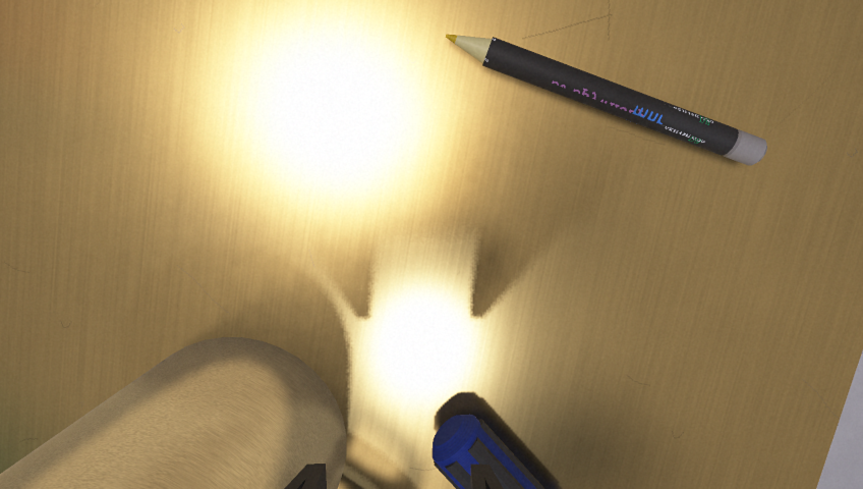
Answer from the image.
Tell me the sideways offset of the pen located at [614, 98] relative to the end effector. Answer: Right by 5.6 cm
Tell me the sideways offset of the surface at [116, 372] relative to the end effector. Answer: Left by 9.5 cm
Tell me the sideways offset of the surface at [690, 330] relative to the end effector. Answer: Right by 8.6 cm
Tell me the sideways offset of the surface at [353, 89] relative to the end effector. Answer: Left by 1.7 cm
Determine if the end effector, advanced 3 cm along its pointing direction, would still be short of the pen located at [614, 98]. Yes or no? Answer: Yes
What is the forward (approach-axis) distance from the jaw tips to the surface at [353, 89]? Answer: 5.4 cm
